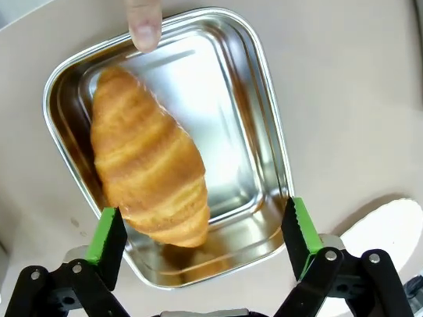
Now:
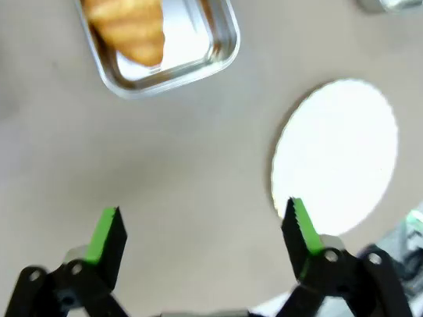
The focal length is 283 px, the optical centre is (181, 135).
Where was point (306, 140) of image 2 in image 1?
hidden
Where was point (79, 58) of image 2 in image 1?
hidden
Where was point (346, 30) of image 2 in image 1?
[405, 143]
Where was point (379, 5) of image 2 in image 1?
out of view
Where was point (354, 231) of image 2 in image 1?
hidden
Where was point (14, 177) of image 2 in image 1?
hidden
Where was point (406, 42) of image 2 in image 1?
out of view
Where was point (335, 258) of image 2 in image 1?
on the gripper
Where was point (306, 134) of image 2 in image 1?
hidden
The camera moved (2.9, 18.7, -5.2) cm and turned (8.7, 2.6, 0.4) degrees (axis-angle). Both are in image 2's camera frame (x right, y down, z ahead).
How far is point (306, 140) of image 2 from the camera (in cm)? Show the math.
Same point in image 1: hidden, so can't triangulate
Depth ≈ 32.5 cm
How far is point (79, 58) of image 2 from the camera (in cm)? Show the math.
Same point in image 1: hidden, so can't triangulate
Depth ≈ 27.7 cm
